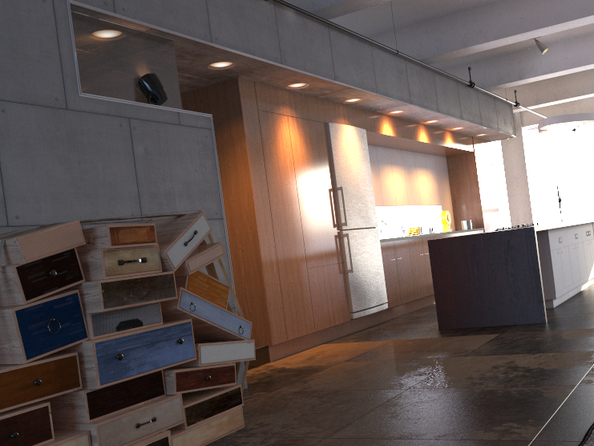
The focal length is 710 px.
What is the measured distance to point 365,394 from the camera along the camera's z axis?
15.3 ft

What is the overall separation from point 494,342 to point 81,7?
13.5 ft

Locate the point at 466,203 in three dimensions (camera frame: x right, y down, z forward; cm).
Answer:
(311, -36, 1288)

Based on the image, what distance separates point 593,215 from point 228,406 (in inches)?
695

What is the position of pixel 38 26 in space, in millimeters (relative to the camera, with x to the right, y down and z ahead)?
(-1508, -1151, 4368)

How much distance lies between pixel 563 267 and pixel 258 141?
407cm

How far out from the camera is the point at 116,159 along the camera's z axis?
4.73m

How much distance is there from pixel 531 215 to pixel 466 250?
36.3ft

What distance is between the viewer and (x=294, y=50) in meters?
6.83

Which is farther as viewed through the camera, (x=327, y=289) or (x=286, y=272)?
(x=327, y=289)

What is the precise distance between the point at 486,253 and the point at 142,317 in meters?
4.34

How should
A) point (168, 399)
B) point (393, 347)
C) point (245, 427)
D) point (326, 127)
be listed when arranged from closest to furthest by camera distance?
point (168, 399), point (245, 427), point (393, 347), point (326, 127)

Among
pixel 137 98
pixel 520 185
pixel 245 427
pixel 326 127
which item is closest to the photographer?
pixel 245 427

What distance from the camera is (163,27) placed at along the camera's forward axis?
5300 mm

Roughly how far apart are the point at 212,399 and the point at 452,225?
952 cm

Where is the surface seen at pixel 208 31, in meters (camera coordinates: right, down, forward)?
(-0.69, -1.50, 5.74)

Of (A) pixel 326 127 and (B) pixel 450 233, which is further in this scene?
(B) pixel 450 233

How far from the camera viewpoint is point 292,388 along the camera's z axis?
17.2ft

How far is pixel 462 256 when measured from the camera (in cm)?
726

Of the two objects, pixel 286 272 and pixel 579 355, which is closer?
pixel 579 355

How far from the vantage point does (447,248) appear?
7.35 m

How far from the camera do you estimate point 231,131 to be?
690cm

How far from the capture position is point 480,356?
5.46 metres
